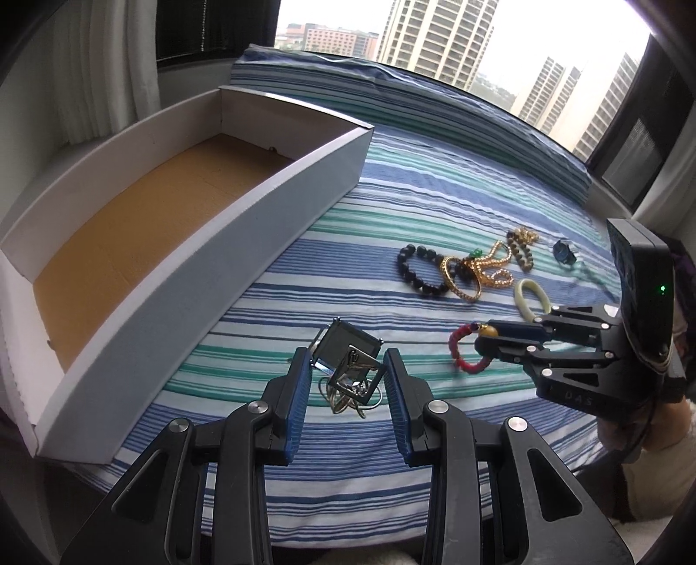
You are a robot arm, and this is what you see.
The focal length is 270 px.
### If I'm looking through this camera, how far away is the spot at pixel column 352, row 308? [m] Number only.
0.276

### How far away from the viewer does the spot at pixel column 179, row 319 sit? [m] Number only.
0.177

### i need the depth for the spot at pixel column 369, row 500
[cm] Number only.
17.6

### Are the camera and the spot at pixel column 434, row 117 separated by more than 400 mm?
yes

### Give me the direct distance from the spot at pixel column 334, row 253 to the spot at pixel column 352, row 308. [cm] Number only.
7.5

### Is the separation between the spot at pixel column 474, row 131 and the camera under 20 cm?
no

